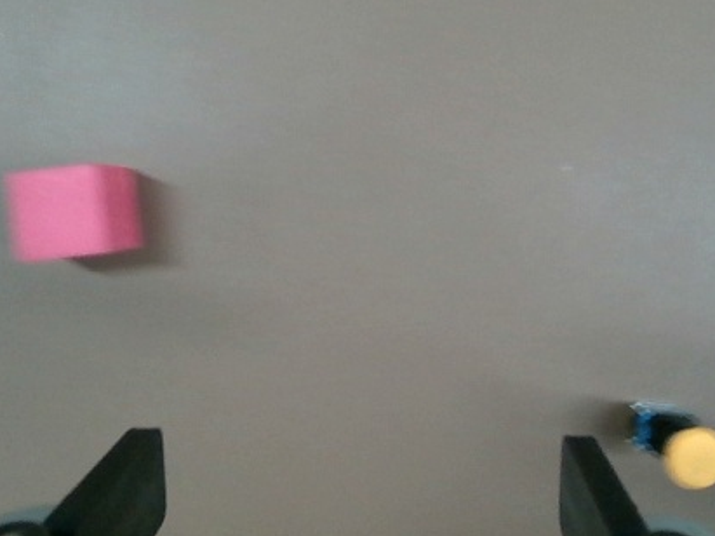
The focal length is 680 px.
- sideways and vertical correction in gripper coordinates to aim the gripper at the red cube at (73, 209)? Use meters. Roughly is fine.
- Left 0.20 meters and up 0.04 meters
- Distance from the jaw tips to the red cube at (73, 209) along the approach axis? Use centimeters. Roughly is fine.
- 27 centimeters
